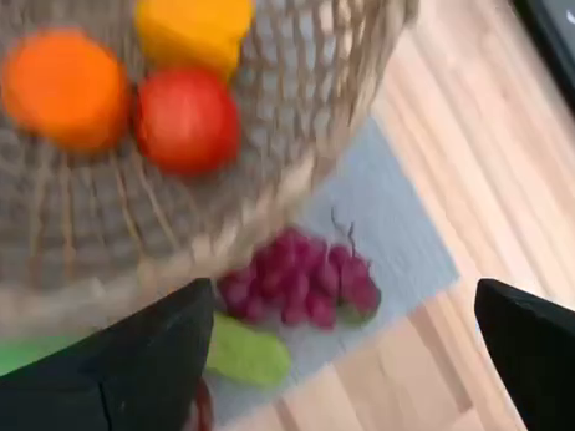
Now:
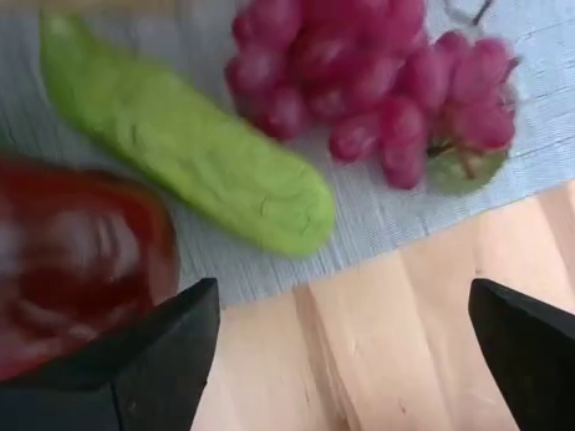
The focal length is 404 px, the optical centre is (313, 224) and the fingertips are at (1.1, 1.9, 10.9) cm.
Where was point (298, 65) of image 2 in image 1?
[259, 287]
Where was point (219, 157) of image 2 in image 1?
[227, 345]
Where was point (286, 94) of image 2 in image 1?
[255, 300]
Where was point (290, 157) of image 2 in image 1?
[262, 338]
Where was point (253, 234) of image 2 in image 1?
[249, 382]
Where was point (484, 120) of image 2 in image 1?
[362, 293]
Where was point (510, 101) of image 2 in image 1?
[373, 282]
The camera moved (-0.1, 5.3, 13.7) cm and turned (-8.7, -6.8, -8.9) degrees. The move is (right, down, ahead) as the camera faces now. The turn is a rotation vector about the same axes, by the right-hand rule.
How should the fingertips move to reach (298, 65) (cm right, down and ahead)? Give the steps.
In image 1: (259, 287)
Lens distortion: small
Corrected for the turn = (259, 287) rotated by (8.7, 6.8, 8.9) degrees = (303, 220)
Parallax in y = 220 - 65 = 155 px
Pixels from centre = 220 - 224 = -4 px
Depth = (focal length × move down - pixels from centre × move ahead) / parallax = (404 × 5.3 - (-4) × 13.7) / 155 = (2141.2 - (-54.8)) / 155 = 2196 / 155 = 14.2 cm
Right of the camera = (x - centre x) × depth / focal length = (298 - 313) × 14.2 / 404 = -0.5 cm
Down from the camera = (y - centre y) × depth / focal length = (65 - 224) × 14.2 / 404 = -5.6 cm
Offset = (right, down, depth) - fingertips = (-0.5, -5.6, 14.2) - (1.1, 1.9, 10.9) = (-1.6, -7.5, 3.3) cm
Would the fingertips close on that exact spot? no
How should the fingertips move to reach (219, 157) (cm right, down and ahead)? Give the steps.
In image 1: (227, 345)
Lens distortion: small
Corrected for the turn = (227, 345) rotated by (8.7, 6.8, 8.9) degrees = (266, 269)
Parallax in y = 269 - 157 = 112 px
Pixels from centre = 269 - 224 = 45 px
Depth = (focal length × move down - pixels from centre × move ahead) / parallax = (404 × 5.3 - 45 × 13.7) / 112 = (2141.2 - 616.5) / 112 = 1524.7 / 112 = 13.6 cm
Right of the camera = (x - centre x) × depth / focal length = (219 - 313) × 13.6 / 404 = -3.2 cm
Down from the camera = (y - centre y) × depth / focal length = (157 - 224) × 13.6 / 404 = -2.3 cm
Offset = (right, down, depth) - fingertips = (-3.2, -2.3, 13.6) - (1.1, 1.9, 10.9) = (-4.3, -4.2, 2.7) cm
Would the fingertips close on that exact spot? no
